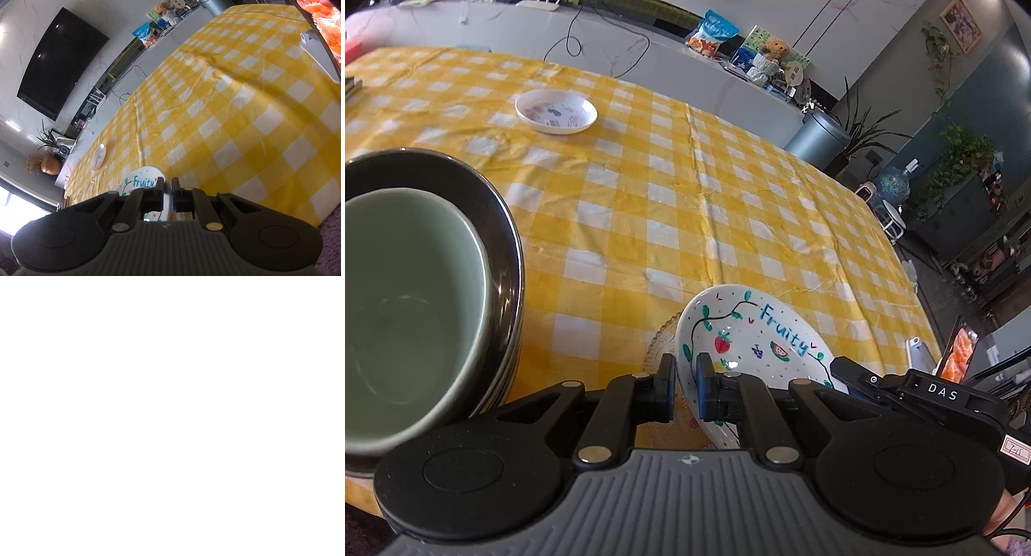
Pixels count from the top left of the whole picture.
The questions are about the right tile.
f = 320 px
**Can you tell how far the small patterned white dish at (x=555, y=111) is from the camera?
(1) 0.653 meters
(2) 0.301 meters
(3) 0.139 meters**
2

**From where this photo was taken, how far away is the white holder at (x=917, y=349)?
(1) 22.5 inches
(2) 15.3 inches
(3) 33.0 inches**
2

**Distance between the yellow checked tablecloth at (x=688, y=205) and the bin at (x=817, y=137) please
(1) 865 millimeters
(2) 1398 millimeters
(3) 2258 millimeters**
2

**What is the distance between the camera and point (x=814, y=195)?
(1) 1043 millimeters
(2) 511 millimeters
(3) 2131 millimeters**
2

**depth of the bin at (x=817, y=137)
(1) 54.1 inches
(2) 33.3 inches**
1

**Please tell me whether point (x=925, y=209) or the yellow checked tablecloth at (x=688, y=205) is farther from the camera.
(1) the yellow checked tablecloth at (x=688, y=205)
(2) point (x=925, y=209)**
2

